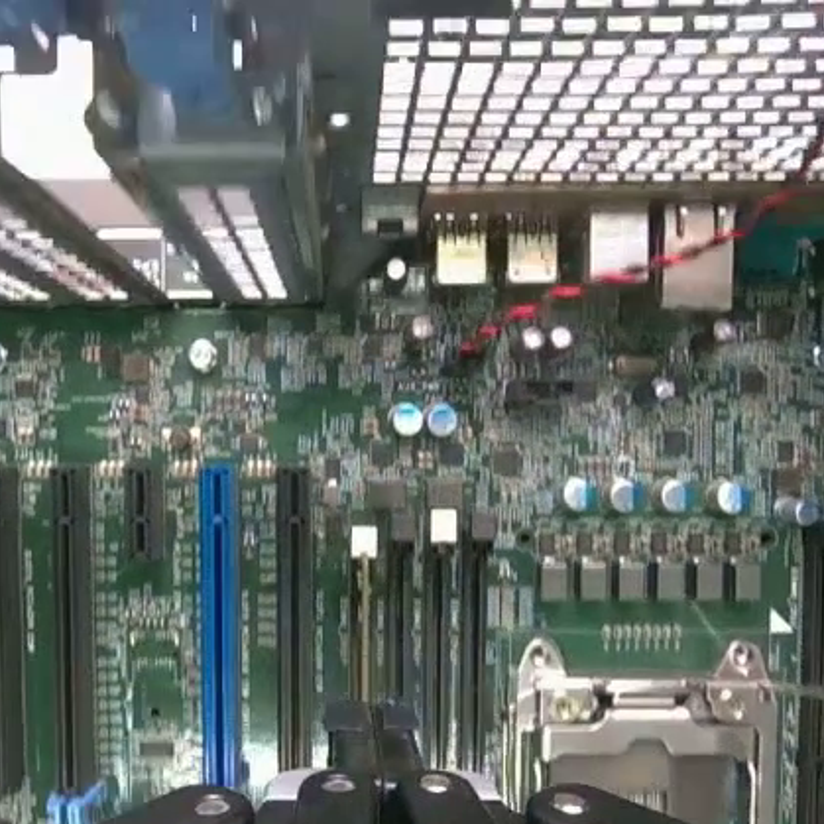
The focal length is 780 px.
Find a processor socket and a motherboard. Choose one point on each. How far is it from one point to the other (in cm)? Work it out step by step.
Processor socket: pixel (683, 748), depth ≈ 21.0 cm
Motherboard: pixel (128, 535), depth ≈ 21.0 cm
Gap across the image ≈ 16.2 cm
Depth gap = 21.0 - 21.0 = 0.0 cm
Distance = √(gap across the image² + depth gap²) = √(16.2² + 0.0²) = 16.2 cm
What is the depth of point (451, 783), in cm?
11.2
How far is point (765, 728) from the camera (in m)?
0.213
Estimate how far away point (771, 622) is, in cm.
21.3
